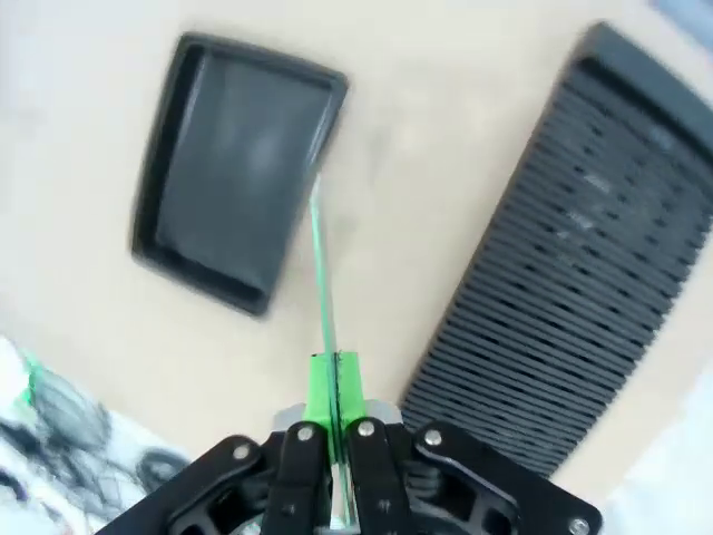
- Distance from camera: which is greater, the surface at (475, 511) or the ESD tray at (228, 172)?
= ESD tray at (228, 172)
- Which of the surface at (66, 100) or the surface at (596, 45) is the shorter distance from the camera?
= surface at (596, 45)
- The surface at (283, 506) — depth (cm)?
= 7.6
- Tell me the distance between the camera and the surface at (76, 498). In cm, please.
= 73.6
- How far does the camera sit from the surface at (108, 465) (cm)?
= 68.7
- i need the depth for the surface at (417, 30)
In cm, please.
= 25.0
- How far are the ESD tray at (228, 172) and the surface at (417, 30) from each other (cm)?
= 18.0
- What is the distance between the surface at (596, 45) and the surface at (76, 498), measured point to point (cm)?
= 124.7
